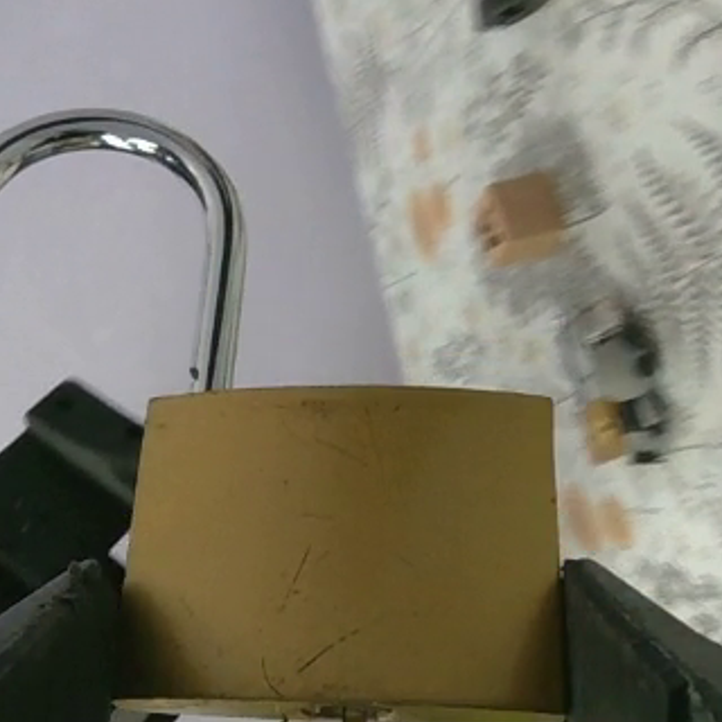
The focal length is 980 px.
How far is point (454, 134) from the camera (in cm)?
52.5
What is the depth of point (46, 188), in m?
0.762
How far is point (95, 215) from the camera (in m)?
0.773
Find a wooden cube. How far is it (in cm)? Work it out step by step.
Location: (515, 215)
Edges: (477, 230), (563, 210)
Size in the image = √((563 − 477)² + (230 − 210)²) = 88 px
Real size ≈ 3.9 cm
Depth = focal length × real size / size in the image = 980 × 3.9 / 88 = 43.4 cm
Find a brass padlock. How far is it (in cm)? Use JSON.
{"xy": [344, 538], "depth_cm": 12.9}
